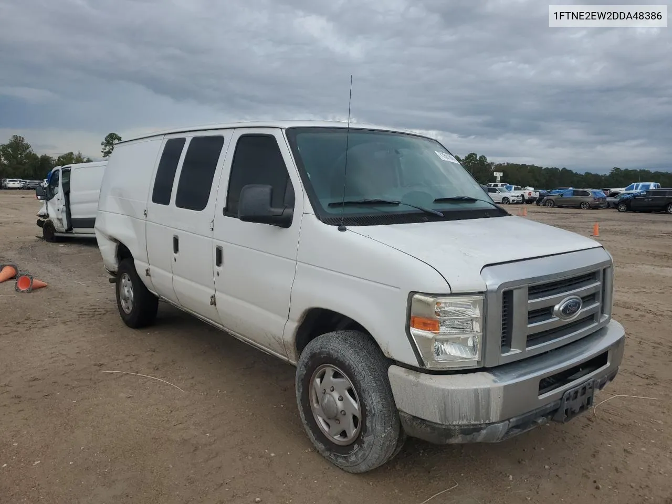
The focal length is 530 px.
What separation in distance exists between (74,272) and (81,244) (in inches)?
190

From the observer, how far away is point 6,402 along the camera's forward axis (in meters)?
4.13

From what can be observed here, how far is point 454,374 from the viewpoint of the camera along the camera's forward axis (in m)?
2.70

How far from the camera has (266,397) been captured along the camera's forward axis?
429cm

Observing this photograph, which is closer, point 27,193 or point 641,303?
point 641,303

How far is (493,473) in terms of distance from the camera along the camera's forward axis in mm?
3283

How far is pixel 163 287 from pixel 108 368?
2.86ft

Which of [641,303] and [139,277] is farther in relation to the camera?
[641,303]

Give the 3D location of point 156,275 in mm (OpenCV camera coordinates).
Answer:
(-1752, 233, 5148)

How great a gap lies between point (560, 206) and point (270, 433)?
137 feet

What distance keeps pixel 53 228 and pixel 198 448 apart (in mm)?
13022

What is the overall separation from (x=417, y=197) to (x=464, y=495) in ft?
6.37

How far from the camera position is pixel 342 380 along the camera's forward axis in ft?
10.3

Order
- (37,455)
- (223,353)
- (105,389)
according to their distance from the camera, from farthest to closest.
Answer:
(223,353) → (105,389) → (37,455)

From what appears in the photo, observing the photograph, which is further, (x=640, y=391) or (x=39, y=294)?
(x=39, y=294)

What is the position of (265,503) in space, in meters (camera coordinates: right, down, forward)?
(-0.39, 1.41, 2.95)

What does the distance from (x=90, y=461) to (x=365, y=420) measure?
1.80m

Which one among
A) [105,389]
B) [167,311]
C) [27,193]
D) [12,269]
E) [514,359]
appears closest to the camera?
[514,359]

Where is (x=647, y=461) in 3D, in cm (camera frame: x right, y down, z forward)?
(203, 136, 343)

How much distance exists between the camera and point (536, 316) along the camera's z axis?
9.34 feet

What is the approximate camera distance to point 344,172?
3654mm

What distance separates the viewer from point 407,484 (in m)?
3.16

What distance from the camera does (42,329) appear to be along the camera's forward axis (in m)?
6.08
